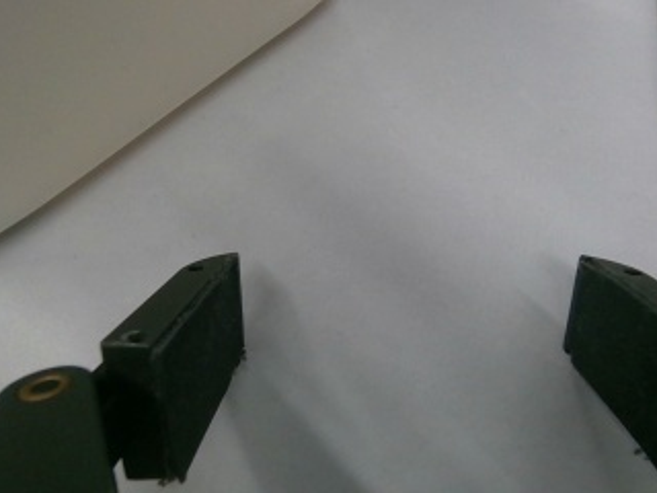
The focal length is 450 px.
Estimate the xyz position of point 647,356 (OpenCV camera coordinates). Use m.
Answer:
(0.050, 0.017, 0.066)

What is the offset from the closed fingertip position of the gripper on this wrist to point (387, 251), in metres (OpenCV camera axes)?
(-0.001, -0.007, 0.006)

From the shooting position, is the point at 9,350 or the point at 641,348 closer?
the point at 641,348

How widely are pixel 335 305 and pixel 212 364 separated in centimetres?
4.0

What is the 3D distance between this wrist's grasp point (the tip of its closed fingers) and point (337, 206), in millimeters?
28

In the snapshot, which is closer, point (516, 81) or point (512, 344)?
point (512, 344)

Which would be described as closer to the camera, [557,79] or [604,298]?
[604,298]

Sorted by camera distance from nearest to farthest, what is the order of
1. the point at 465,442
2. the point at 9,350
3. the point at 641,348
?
the point at 641,348 → the point at 465,442 → the point at 9,350

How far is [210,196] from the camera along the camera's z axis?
0.131 meters

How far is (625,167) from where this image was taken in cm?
12.2

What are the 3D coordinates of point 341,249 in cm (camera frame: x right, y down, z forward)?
(0.4, 0.1, 11.9)

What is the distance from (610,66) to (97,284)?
17.1 cm

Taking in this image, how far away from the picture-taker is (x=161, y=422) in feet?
0.208

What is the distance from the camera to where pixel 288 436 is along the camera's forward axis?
3.88 inches

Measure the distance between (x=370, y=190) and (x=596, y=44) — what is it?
0.098m

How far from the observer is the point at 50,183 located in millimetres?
124

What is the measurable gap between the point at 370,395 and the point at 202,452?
37 millimetres

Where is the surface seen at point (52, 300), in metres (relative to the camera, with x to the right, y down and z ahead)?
(-0.071, 0.014, 0.120)

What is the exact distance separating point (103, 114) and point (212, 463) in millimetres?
92

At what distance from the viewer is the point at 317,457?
3.77 inches

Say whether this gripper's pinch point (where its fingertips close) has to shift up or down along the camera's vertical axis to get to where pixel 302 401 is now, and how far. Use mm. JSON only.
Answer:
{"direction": "down", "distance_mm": 27}

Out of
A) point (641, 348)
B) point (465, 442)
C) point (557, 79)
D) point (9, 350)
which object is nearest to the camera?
point (641, 348)

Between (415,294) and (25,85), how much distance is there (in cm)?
10.2

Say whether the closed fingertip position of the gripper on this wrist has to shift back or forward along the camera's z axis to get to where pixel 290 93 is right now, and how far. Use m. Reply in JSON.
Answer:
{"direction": "forward", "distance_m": 0.036}

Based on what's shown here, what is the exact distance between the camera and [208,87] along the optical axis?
0.152 meters

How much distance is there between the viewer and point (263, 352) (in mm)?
108

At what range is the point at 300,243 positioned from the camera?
0.396 ft
